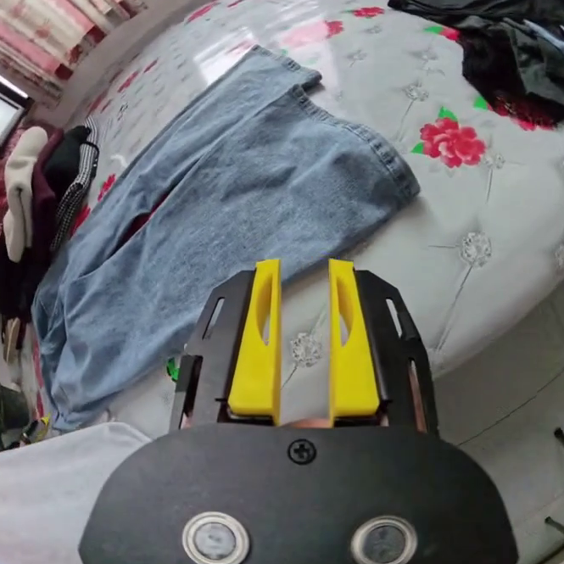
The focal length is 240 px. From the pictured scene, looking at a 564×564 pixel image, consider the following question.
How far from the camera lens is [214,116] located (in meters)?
0.309

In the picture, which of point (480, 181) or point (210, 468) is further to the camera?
point (480, 181)

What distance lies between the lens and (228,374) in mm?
70

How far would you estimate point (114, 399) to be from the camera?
11.98 inches

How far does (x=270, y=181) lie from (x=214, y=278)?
0.408ft

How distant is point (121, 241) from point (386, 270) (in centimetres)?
40.0

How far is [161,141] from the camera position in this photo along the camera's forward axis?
0.368 metres

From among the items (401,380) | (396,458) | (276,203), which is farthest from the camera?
(276,203)

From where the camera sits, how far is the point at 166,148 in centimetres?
33.0

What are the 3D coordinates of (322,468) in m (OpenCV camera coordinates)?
(0.008, 0.041, 0.043)

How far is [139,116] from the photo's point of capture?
1.508 feet

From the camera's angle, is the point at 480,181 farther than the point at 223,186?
No

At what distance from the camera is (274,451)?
47 millimetres

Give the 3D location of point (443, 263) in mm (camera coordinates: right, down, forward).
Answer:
(136, -14, 170)

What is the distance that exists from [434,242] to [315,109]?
211 millimetres

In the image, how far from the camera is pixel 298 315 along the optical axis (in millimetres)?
211

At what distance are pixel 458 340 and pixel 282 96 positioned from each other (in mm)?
331

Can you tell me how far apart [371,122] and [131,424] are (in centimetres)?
51.4

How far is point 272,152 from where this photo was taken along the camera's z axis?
250mm

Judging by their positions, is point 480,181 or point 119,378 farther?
point 119,378

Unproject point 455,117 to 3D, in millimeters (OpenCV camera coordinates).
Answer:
(193, -182, 180)

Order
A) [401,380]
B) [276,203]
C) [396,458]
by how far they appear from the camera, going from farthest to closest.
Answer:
[276,203] → [401,380] → [396,458]

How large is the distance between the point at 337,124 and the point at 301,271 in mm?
166
